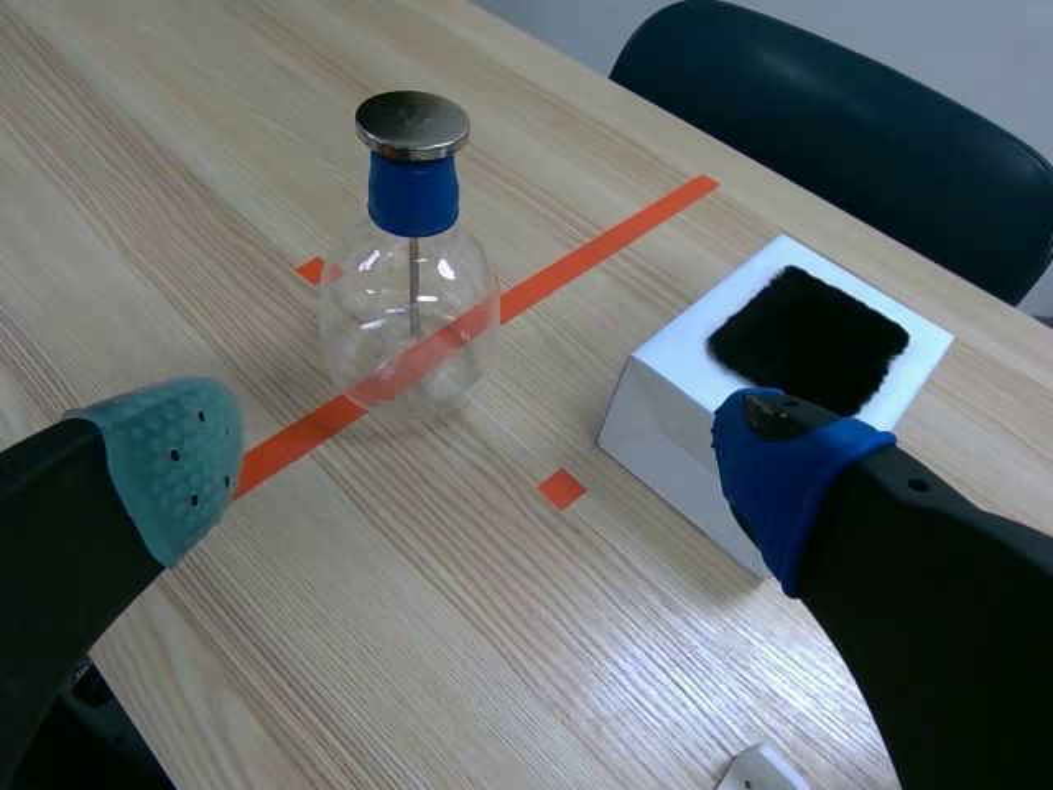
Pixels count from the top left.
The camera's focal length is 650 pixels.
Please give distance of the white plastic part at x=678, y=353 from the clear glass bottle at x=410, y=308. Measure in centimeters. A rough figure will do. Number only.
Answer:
13
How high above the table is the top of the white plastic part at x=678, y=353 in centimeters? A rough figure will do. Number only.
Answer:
8
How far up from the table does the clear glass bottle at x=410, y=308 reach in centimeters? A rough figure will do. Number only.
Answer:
16
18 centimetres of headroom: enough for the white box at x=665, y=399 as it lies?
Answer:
yes
